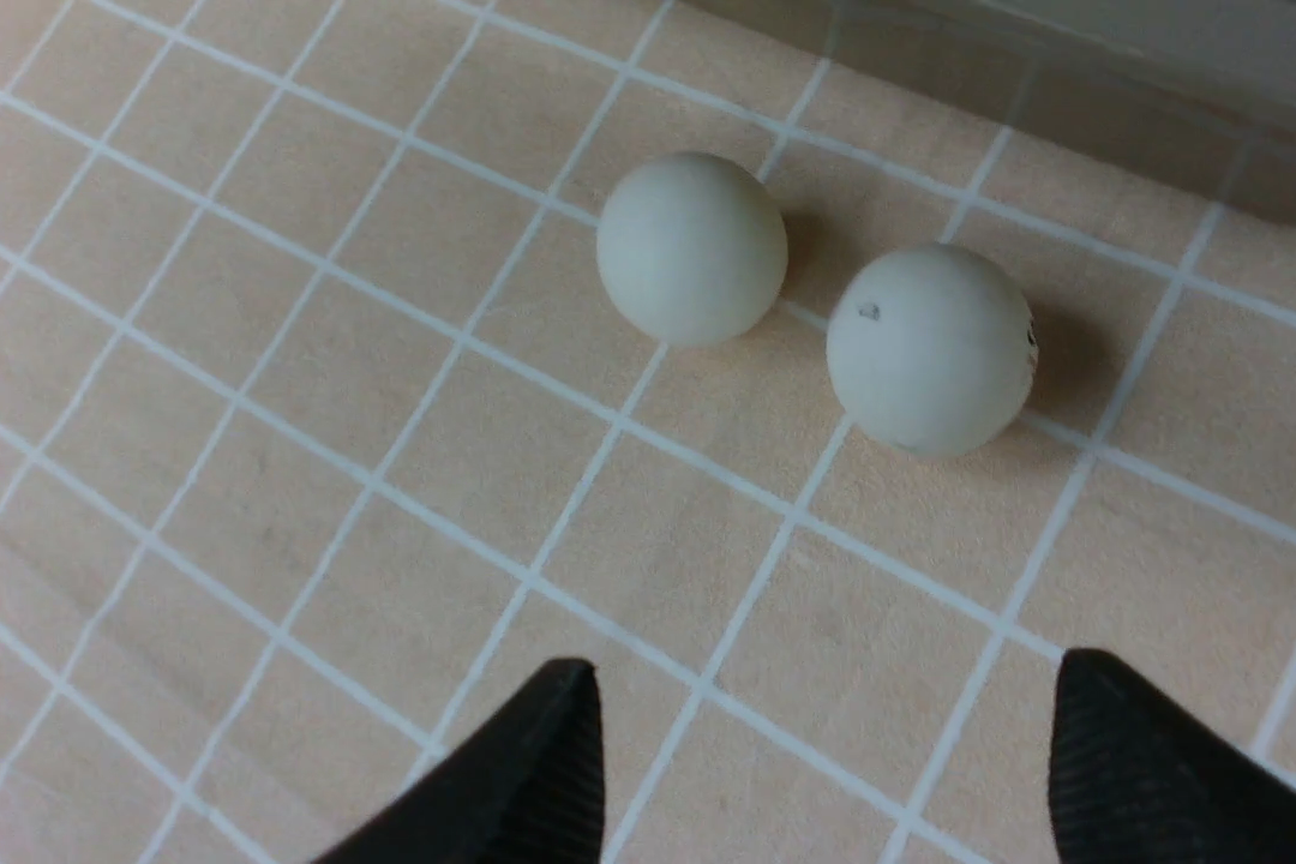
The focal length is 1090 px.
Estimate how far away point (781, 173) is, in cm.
25.4
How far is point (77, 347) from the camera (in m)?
0.29
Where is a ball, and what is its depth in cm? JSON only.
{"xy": [691, 229], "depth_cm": 21.3}
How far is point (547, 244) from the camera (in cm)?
26.5
